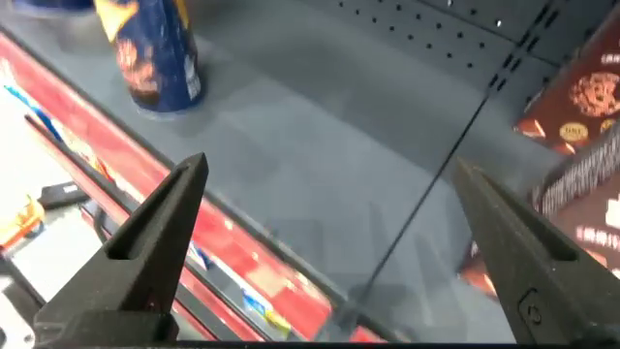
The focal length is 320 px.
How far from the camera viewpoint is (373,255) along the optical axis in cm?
22.7

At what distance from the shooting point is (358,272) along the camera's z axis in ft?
0.720

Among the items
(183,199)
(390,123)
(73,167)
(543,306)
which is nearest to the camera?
(543,306)

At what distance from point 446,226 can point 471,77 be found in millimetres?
192

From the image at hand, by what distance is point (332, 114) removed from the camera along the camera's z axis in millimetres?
307

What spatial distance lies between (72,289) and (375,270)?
0.187 metres

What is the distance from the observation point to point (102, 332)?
0.189 feet

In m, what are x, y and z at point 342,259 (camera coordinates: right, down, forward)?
(0.024, 0.061, 0.224)

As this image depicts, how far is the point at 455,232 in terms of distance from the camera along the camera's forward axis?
0.803 ft

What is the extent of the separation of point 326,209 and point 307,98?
0.415 ft

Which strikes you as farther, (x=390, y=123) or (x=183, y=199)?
(x=390, y=123)

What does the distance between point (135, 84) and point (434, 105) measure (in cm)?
28.2

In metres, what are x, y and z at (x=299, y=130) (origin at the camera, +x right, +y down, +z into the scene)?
(-0.008, -0.040, 0.292)

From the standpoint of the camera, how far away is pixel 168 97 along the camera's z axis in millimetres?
269

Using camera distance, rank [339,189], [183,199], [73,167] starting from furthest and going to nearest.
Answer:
[73,167] > [339,189] > [183,199]

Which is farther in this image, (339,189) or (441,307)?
(339,189)

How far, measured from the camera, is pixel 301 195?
0.826 feet

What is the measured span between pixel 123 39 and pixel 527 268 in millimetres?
272

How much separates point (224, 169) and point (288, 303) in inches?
4.57

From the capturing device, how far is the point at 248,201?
244mm

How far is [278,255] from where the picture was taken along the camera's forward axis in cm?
22.3

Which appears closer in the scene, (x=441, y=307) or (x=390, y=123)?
(x=441, y=307)

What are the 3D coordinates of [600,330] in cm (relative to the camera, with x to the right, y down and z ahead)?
(5.6, 3.0, 6.1)
